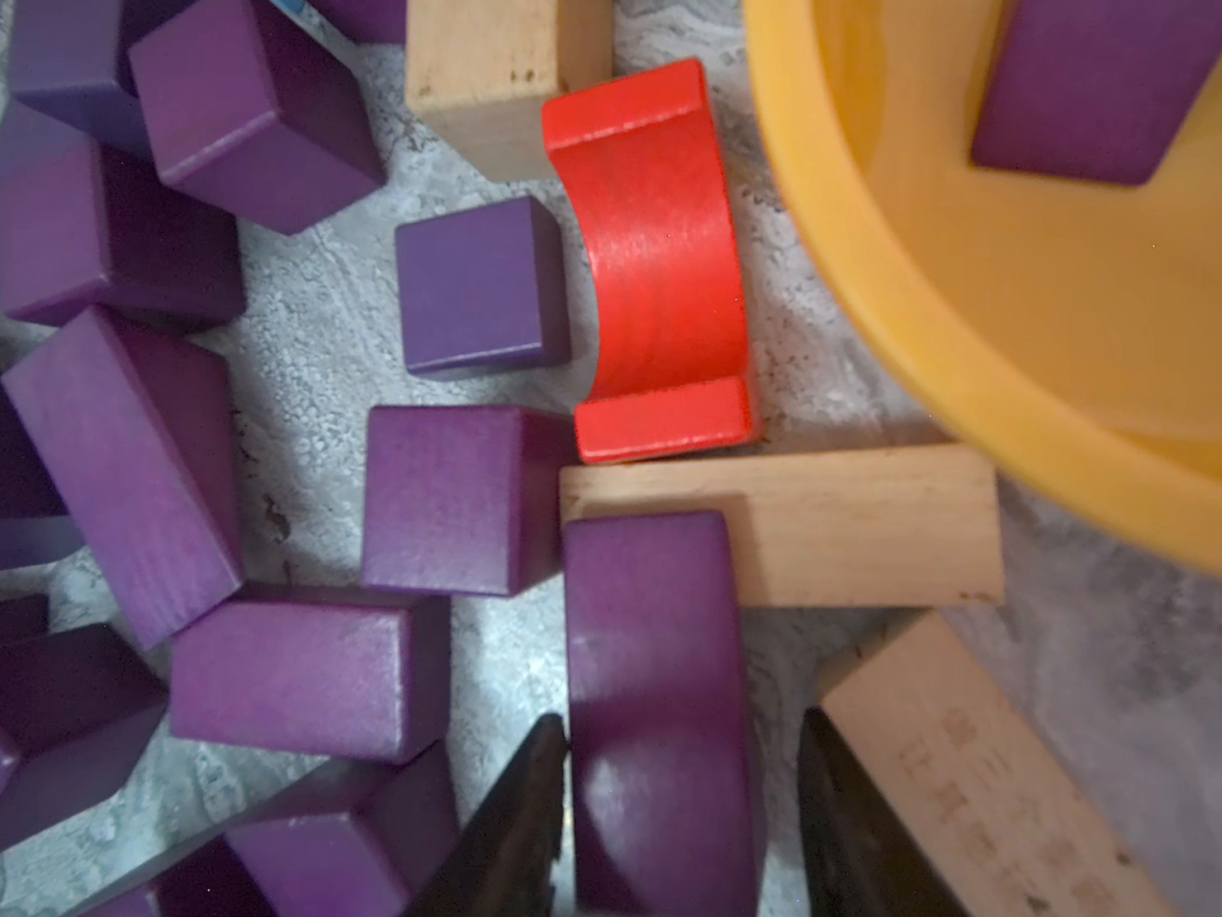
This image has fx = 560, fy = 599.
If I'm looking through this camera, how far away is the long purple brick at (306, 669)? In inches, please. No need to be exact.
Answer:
4
